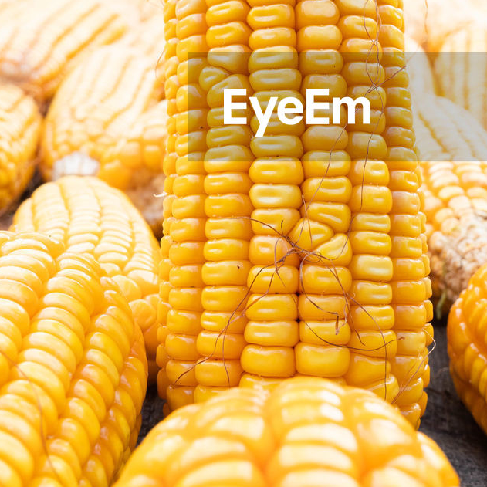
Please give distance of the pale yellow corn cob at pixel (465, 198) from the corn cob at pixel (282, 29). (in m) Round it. about 0.11 metres
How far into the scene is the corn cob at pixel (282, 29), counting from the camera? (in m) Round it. about 0.19 metres
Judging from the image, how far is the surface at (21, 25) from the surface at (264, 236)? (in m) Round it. about 0.22 metres
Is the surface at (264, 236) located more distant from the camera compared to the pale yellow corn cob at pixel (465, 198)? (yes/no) no
